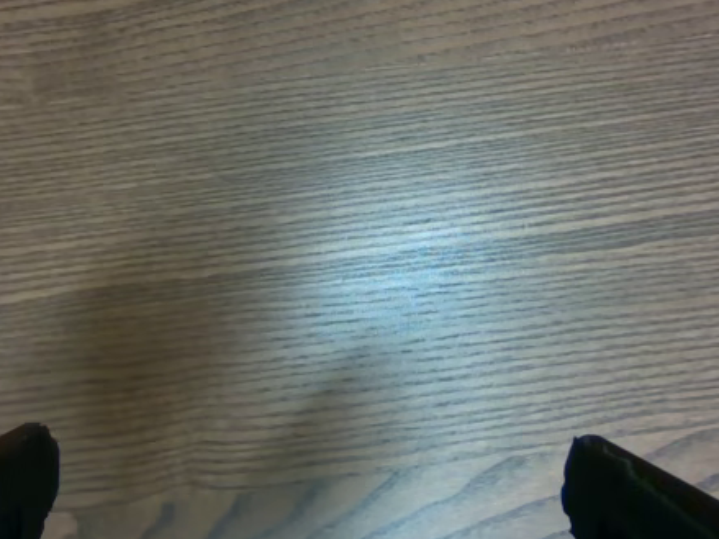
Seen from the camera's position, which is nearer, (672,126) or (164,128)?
(164,128)

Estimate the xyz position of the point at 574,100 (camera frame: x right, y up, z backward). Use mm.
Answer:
(94, 74, -241)

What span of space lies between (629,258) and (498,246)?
0.058 metres

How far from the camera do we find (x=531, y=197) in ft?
0.775

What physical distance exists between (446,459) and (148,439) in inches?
4.86

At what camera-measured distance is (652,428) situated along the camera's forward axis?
0.236 m

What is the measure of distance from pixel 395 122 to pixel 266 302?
0.312 feet

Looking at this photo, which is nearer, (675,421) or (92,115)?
(92,115)

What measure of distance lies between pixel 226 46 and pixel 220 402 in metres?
0.152

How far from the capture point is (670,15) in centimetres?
24.9

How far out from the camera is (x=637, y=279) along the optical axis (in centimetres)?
23.9

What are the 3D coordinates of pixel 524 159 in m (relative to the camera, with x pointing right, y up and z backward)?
(0.071, 0.048, -0.237)

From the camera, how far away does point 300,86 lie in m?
0.228

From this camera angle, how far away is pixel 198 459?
214mm

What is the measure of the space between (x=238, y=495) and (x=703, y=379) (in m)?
0.203

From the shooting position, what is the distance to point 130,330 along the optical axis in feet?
0.699

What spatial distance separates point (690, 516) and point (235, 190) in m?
0.190

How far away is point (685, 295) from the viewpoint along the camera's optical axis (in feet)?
0.791

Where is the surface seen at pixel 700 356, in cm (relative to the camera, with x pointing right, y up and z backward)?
(14.6, -3.7, -24.0)

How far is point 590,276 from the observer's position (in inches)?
9.33

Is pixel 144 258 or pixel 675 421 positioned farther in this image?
pixel 675 421
